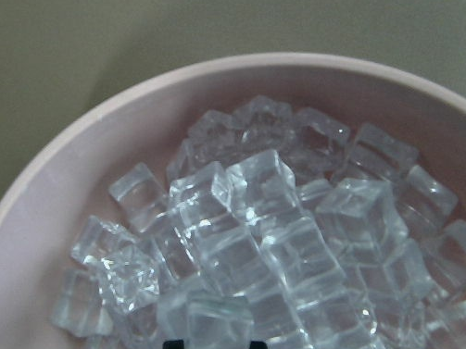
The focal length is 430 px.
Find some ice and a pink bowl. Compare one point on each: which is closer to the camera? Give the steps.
Ice: pixel (79, 313), depth: about 18.1 cm
Pink bowl: pixel (141, 125), depth: about 15.3 cm
Depths: 15.3 < 18.1
Closer: pink bowl
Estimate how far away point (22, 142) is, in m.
0.227
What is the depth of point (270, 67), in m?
0.122
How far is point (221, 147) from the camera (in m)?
0.175
